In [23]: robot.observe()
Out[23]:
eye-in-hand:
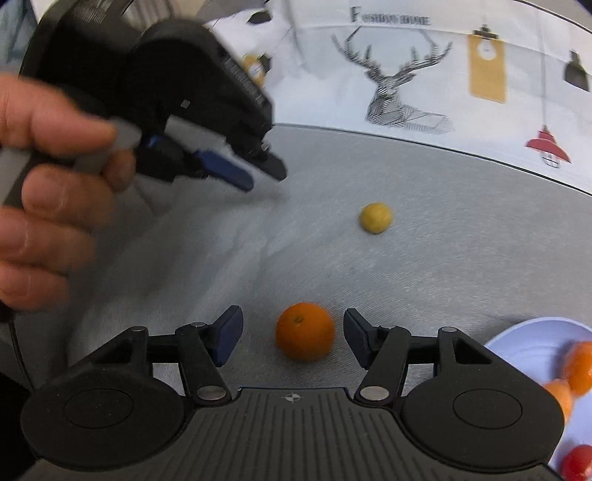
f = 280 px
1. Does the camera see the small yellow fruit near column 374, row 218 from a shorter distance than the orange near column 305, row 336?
nope
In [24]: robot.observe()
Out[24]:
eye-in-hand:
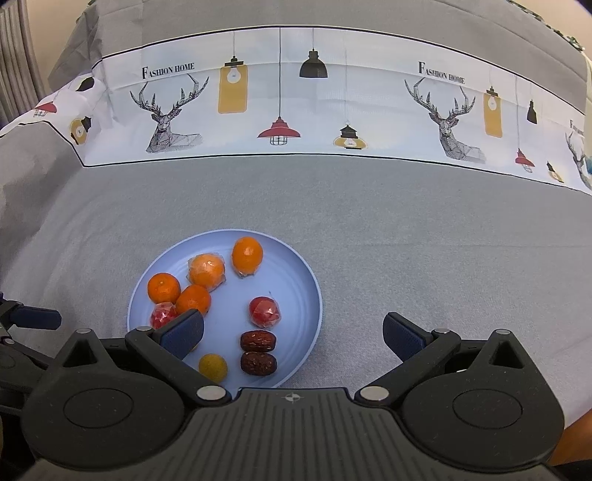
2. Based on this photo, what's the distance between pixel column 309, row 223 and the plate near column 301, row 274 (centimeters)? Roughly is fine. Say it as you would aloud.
nine centimetres
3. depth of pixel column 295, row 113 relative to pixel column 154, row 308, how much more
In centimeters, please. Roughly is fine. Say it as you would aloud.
twenty-four centimetres
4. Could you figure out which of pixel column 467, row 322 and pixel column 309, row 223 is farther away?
pixel column 309, row 223
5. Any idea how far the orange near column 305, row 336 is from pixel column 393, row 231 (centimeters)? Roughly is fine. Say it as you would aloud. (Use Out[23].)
twelve centimetres
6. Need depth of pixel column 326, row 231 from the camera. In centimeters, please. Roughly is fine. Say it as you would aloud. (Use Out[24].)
thirty-five centimetres
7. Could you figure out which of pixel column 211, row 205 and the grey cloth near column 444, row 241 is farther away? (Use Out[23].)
pixel column 211, row 205
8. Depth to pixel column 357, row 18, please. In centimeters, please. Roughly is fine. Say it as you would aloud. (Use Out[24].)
forty-two centimetres
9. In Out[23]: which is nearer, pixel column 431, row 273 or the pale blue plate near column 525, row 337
the pale blue plate near column 525, row 337
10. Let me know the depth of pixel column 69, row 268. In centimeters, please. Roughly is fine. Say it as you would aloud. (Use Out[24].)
thirty centimetres
